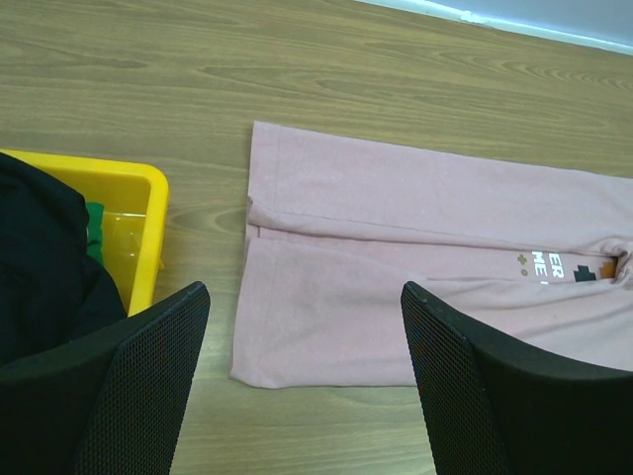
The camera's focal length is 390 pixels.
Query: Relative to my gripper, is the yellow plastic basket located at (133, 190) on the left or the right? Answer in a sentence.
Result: Horizontally, the yellow plastic basket located at (133, 190) is offset from the gripper to the left.
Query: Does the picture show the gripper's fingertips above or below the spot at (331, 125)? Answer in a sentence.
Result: The gripper's fingertips appear below the spot at (331, 125) in the picture.
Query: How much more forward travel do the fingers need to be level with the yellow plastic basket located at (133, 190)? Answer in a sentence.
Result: The axial distance from the jaws to the yellow plastic basket located at (133, 190) is 5.3 inches.
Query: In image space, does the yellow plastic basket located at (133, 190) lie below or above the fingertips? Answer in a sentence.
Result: The yellow plastic basket located at (133, 190) appears above the fingertips in the 2D image.
